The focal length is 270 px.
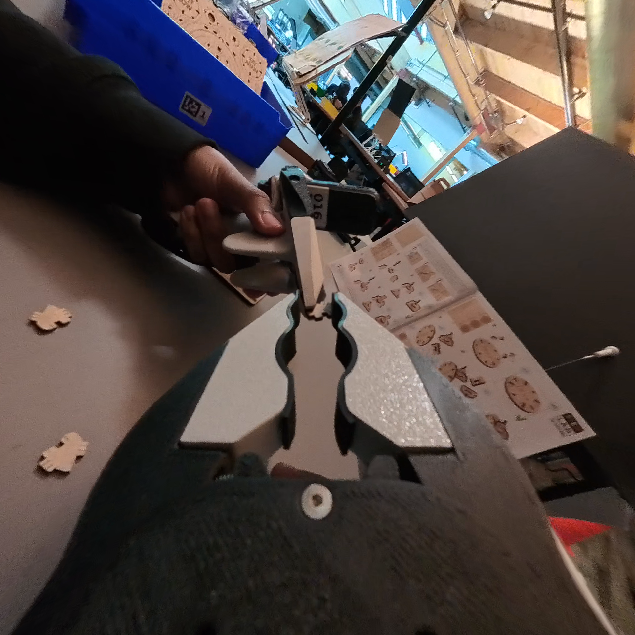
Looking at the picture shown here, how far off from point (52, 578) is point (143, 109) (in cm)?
25.2

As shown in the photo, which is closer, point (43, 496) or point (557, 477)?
point (43, 496)

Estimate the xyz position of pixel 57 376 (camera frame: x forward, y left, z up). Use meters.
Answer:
(0.142, 0.138, -0.031)

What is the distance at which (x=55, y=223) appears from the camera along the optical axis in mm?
190

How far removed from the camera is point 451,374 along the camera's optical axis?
32.0cm

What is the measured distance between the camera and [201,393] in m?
0.076

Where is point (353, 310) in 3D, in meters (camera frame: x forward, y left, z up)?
(0.116, -0.016, 0.003)

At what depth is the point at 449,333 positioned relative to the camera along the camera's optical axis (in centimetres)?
33.9

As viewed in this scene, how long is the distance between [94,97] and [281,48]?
5.798 meters

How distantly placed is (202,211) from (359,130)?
457.6 cm

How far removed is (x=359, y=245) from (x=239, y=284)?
545 millimetres

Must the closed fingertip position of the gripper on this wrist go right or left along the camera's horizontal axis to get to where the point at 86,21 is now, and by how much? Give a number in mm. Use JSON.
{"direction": "left", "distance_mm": 271}

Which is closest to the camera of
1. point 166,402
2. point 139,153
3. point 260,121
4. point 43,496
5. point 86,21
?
point 166,402

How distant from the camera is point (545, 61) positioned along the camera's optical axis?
404.1cm

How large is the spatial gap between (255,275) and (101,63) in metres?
0.178

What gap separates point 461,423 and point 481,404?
27.8 centimetres

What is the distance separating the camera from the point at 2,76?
0.162 meters

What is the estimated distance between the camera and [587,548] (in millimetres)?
2414

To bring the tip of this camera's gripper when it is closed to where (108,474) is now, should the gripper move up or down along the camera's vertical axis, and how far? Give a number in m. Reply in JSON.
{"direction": "down", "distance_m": 0.048}

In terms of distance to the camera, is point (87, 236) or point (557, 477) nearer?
point (87, 236)

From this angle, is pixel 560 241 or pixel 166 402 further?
pixel 560 241

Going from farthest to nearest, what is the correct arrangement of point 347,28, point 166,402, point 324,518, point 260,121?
point 347,28 > point 260,121 > point 166,402 > point 324,518

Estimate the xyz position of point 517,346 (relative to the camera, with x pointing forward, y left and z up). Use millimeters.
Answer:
(302, -227, -33)

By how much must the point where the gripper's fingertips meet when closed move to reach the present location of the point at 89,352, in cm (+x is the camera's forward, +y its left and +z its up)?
(0.5, 13.5, -3.5)

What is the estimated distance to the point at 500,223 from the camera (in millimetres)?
399

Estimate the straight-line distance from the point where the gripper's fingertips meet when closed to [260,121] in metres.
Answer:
0.443

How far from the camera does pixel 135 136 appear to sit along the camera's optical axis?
185 millimetres
